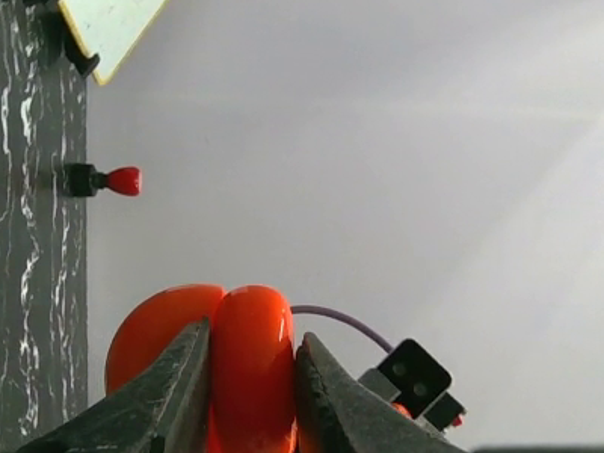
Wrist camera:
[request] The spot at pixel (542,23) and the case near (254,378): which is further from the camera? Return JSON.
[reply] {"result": "spot at pixel (542,23)"}
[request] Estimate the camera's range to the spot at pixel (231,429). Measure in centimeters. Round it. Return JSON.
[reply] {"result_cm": 13}
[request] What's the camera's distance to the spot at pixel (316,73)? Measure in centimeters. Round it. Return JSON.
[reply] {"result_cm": 83}
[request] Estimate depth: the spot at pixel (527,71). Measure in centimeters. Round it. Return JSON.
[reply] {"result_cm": 86}
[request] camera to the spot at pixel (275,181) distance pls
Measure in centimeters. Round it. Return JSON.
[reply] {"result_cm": 82}
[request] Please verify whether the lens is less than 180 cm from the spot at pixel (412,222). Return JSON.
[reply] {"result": true}
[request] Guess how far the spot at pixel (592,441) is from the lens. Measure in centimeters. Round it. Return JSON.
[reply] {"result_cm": 87}
